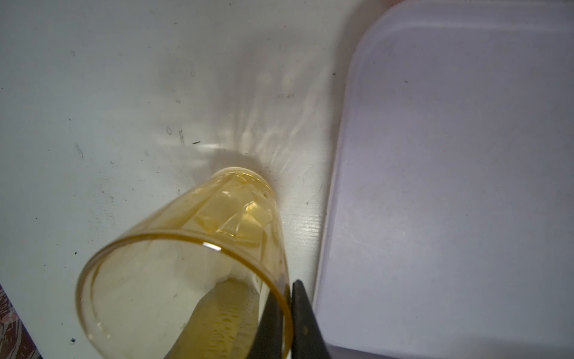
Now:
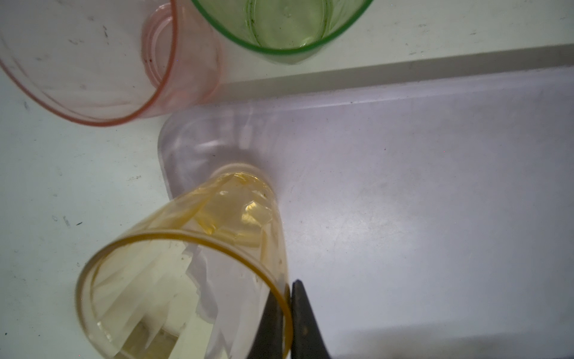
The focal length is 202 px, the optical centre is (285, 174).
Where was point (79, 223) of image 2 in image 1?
[194, 143]
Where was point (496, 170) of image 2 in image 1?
out of view
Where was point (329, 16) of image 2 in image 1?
out of view
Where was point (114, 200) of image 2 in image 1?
[247, 120]
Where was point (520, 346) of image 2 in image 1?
out of view
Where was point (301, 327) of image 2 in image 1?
on the gripper
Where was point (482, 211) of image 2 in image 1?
out of view
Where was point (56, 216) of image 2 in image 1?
[170, 128]
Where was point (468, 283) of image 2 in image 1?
out of view
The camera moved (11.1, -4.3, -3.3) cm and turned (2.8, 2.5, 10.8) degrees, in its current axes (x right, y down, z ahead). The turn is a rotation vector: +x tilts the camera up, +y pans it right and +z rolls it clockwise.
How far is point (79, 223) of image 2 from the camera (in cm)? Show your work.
In image 1: (194, 143)
Lens distortion: small
Without the rotation = (194, 143) rotated by (-2.8, -2.5, -10.8) degrees = (180, 171)
Parallax in x = 180 - 79 = 101 px
Pixels from centre = 180 - 285 = -105 px
Depth = (focal length * move right - pixels from centre * move ahead) / parallax = (202 * 11.1 - (-105) * (-3.3)) / 101 = (2242.2 - 346.5) / 101 = 1895.7 / 101 = 18.8 cm
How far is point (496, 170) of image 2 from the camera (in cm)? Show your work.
In image 1: out of view, so can't triangulate
Estimated depth ~ 15.0 cm
